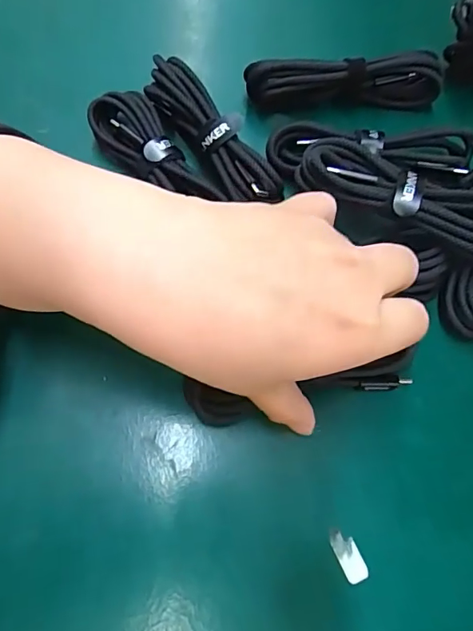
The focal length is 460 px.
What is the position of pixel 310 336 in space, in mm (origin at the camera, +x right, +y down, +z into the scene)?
(24, 7, 155)

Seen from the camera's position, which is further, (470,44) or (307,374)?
(470,44)

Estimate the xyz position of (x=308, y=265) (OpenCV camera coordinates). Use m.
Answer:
(0.024, -0.016, 0.159)

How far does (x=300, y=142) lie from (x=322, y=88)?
4.0 cm

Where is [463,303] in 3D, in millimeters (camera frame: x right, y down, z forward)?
(111, -5, 238)

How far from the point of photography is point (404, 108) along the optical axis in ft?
0.985

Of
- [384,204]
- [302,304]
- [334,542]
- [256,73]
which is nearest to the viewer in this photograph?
[302,304]

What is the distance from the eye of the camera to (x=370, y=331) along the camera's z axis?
16.6 cm

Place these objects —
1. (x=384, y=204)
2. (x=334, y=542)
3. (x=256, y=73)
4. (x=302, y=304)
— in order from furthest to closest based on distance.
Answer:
(x=256, y=73), (x=384, y=204), (x=334, y=542), (x=302, y=304)

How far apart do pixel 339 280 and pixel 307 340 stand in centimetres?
2.4

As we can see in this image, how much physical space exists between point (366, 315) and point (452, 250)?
4.10 inches

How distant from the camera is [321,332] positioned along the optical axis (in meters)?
0.157

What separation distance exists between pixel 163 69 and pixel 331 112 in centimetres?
10.6

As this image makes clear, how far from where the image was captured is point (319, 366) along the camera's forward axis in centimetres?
16.7

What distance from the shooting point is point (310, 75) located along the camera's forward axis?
0.891 ft

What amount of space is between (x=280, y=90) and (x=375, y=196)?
0.094 meters

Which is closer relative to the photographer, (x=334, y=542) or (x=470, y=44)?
(x=334, y=542)

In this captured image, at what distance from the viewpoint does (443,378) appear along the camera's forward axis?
0.787 feet

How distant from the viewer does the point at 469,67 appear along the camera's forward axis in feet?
0.993

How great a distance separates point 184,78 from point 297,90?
2.67 inches

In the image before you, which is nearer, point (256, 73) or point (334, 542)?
point (334, 542)

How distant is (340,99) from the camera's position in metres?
0.289

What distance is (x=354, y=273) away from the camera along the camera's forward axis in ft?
0.539
